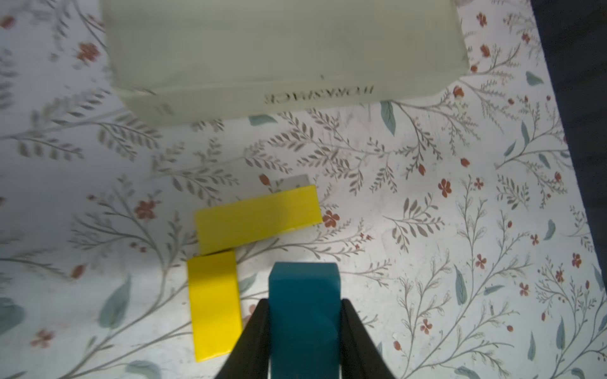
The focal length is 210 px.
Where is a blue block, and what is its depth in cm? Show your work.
Position in the image: (304, 297)
Endpoints: (270, 320), (339, 320)
Span in the image = 339 - 270 = 69 px
True span ~ 2.7 cm
Depth = focal length * true span / span in the image = 210 * 2.7 / 69 = 8.2 cm
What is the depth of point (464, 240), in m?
0.215
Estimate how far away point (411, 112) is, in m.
0.216
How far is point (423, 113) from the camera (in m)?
0.220
